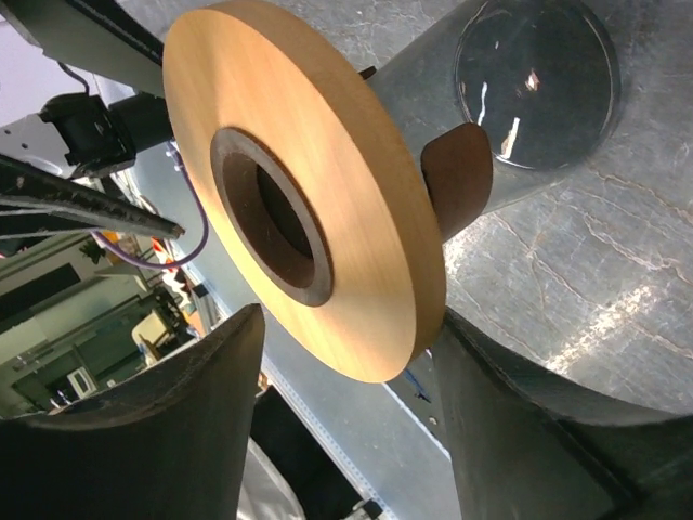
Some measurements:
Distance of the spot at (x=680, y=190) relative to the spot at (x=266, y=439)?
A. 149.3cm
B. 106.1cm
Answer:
B. 106.1cm
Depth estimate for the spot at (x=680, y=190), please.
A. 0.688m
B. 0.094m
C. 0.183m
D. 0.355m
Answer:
C. 0.183m
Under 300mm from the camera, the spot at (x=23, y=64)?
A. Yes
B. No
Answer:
B. No
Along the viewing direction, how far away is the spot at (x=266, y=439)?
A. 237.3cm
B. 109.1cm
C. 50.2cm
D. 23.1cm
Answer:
B. 109.1cm
